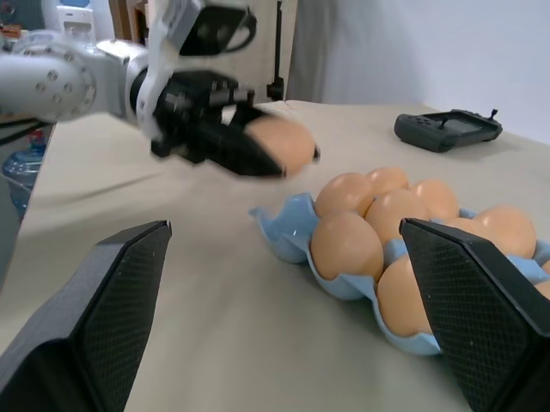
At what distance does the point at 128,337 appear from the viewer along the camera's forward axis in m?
0.07

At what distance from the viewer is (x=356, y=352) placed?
17.6cm

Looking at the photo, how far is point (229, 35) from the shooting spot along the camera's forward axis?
0.755ft

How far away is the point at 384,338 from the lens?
186mm

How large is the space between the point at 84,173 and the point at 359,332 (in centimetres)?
30.0

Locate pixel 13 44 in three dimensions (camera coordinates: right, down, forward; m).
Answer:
(-0.187, -0.117, 0.245)

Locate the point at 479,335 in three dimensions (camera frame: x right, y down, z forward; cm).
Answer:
(4.2, 2.6, 6.7)

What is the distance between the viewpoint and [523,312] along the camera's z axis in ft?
0.19

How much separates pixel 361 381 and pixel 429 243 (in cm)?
10.4

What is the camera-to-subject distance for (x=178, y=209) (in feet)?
0.97

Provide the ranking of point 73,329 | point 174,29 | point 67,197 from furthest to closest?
point 67,197, point 174,29, point 73,329

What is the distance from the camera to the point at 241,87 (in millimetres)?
258

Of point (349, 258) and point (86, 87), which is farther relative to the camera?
point (86, 87)

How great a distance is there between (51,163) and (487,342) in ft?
1.32

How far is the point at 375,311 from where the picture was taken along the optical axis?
0.18 meters

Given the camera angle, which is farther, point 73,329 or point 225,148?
point 225,148

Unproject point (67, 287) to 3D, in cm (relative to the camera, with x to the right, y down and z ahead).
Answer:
(-3.8, 1.5, 6.3)

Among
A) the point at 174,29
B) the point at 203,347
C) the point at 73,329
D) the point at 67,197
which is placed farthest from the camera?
the point at 67,197

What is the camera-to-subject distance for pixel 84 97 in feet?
0.84

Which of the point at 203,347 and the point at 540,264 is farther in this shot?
the point at 540,264

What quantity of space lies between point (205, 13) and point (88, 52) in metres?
0.10

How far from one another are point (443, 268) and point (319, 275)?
0.407 feet

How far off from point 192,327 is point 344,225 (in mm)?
103
